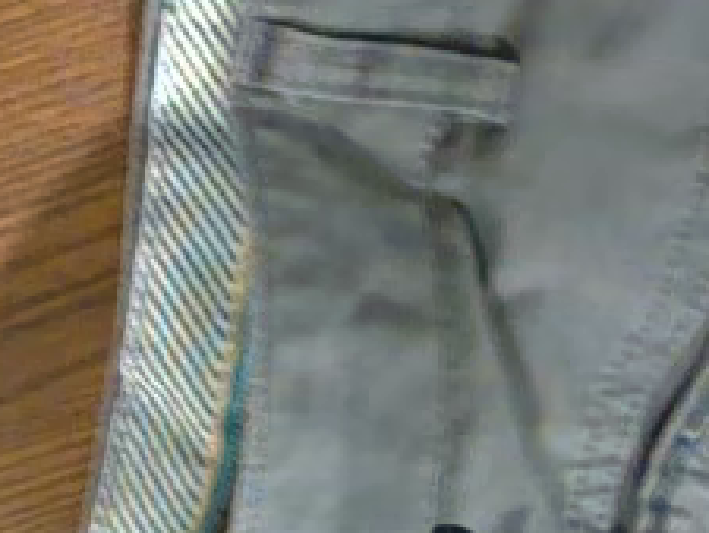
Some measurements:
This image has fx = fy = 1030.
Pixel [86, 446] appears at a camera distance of 177 mm.
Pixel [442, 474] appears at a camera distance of 204 mm.
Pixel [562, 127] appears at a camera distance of 203 mm.
